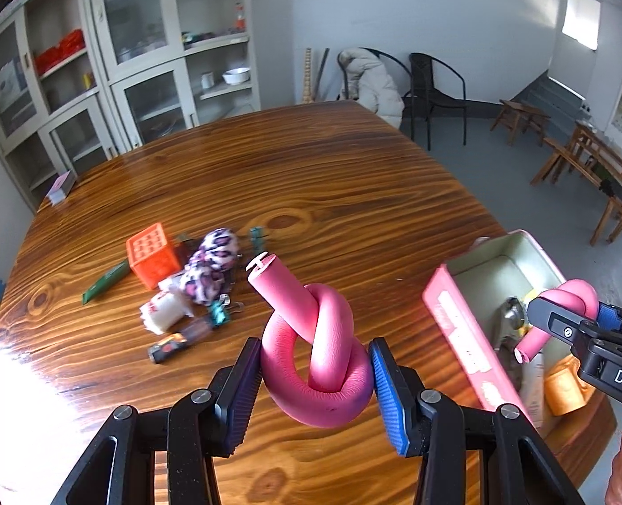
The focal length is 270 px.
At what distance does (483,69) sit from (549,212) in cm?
178.0

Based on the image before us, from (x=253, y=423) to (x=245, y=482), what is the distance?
60 millimetres

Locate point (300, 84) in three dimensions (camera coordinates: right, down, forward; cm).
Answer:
(-8.0, -125.8, 177.5)

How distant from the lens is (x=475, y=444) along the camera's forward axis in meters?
0.056

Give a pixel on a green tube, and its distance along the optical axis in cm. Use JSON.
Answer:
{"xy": [107, 280], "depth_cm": 29.9}

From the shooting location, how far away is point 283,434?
0.206m

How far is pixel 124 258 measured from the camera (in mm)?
344

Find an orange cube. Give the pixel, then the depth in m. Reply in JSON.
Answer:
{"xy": [153, 256], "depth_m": 0.281}

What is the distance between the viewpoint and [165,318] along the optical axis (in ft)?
0.829

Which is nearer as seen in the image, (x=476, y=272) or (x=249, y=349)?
(x=249, y=349)

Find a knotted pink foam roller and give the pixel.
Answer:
[312, 343]

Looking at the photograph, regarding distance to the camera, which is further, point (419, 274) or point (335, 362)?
point (419, 274)

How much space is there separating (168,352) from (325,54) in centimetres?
182.9

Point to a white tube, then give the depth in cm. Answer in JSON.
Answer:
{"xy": [165, 311], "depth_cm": 25.2}

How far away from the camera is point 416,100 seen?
2040 millimetres

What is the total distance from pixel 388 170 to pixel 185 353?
0.422 meters

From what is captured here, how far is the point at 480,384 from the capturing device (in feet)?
0.691

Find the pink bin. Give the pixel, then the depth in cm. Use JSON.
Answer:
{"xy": [459, 320], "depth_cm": 23.3}

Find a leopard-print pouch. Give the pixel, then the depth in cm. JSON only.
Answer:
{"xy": [214, 262], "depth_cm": 28.0}

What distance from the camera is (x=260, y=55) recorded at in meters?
1.506

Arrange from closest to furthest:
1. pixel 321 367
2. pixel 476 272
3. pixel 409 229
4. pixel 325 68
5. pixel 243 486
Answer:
1. pixel 321 367
2. pixel 243 486
3. pixel 476 272
4. pixel 409 229
5. pixel 325 68

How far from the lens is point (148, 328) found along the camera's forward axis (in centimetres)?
25.0

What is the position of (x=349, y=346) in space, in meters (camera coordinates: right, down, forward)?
(0.016, 0.038, 0.106)
